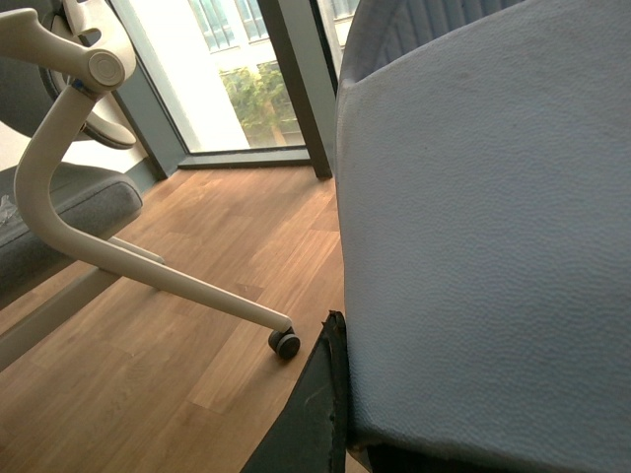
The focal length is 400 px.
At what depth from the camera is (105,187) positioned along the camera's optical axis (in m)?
0.552

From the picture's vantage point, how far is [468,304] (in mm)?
61

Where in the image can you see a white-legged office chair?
(58,187)

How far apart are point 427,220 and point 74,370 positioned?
109.6cm

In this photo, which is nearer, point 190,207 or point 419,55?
point 419,55

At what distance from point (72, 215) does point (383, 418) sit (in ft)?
1.857

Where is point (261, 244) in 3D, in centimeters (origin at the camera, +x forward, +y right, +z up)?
(109.2, -14.6, -0.9)

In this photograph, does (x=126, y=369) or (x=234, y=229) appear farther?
(x=234, y=229)

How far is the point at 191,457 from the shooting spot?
0.645 meters

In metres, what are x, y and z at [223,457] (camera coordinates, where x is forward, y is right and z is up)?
(0.626, -0.146, -0.346)

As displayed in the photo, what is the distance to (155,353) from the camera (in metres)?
0.883

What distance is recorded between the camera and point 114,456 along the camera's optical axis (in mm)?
699

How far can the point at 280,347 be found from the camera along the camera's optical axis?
73.1 centimetres

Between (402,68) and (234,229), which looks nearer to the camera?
(402,68)

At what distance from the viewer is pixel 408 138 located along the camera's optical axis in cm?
7.2

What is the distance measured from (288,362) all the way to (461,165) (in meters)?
0.718

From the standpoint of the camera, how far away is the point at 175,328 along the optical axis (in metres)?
0.929

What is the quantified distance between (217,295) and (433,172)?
58.7cm
